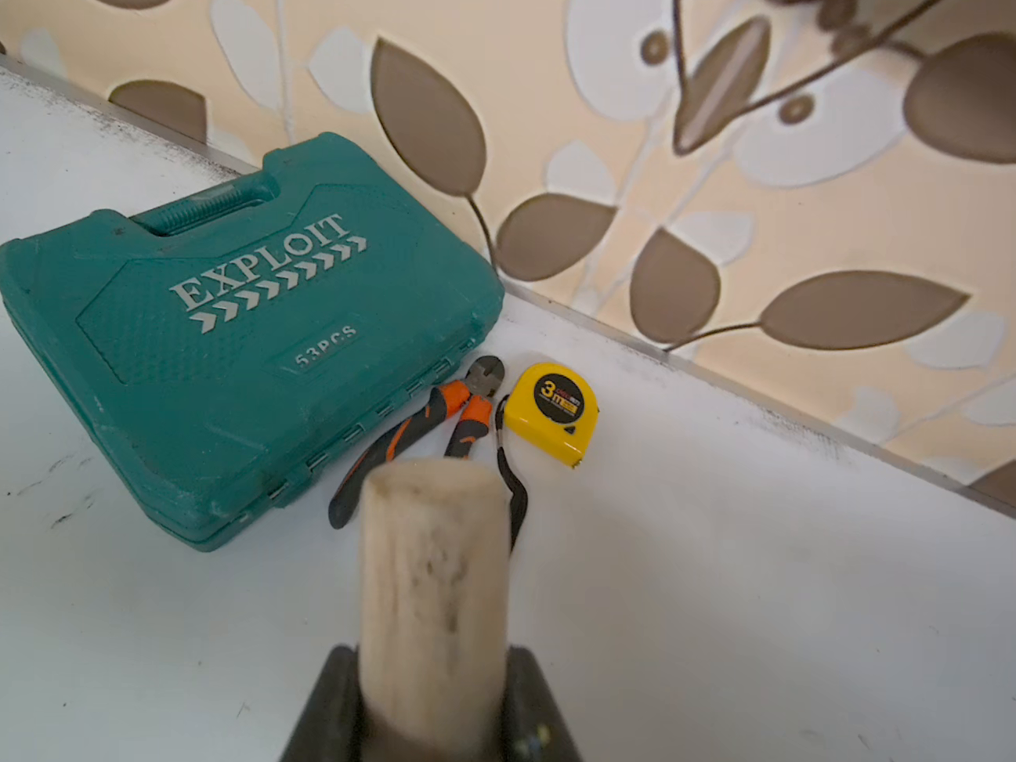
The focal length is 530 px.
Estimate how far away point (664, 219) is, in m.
0.375
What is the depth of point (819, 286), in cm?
37.2
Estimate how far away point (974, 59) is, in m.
0.266
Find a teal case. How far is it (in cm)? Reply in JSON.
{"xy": [233, 323], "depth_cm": 28.2}
